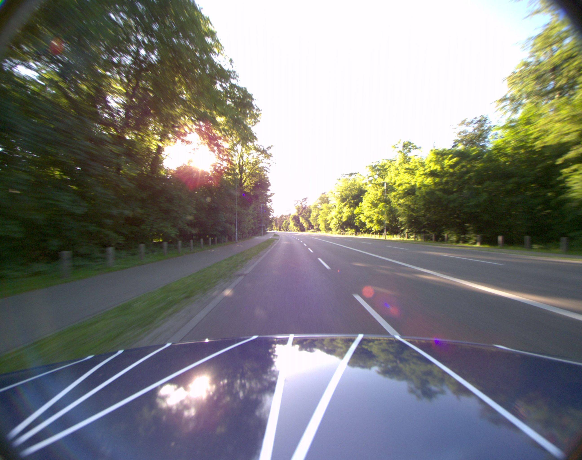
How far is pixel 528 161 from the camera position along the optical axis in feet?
50.1

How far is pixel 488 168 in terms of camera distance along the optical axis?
15799 millimetres

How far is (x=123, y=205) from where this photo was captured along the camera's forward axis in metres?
11.1

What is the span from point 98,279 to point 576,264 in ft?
57.3

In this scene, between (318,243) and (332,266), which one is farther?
(318,243)

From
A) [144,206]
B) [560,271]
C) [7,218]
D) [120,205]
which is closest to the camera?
[7,218]

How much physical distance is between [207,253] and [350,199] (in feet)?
131

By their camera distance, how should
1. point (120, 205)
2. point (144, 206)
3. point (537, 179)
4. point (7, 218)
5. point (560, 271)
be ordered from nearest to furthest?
1. point (7, 218)
2. point (560, 271)
3. point (120, 205)
4. point (144, 206)
5. point (537, 179)

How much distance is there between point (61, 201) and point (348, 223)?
50192 mm

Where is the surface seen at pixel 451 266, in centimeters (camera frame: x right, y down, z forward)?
(619, 132, 794)

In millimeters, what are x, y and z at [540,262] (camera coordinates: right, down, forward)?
(10320, 1240, 8497)

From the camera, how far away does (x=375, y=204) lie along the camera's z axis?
1244 inches

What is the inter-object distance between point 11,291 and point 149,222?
31.8 ft

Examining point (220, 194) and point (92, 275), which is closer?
point (92, 275)

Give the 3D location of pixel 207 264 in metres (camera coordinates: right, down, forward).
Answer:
(-4.19, 1.60, 10.13)

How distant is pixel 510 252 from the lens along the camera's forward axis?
12.2m

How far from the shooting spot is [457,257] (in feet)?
34.0

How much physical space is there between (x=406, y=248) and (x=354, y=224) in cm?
3326

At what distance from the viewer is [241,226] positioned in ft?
87.5

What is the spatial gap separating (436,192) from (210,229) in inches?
795

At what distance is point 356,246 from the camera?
1733 cm

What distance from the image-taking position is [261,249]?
16870 mm
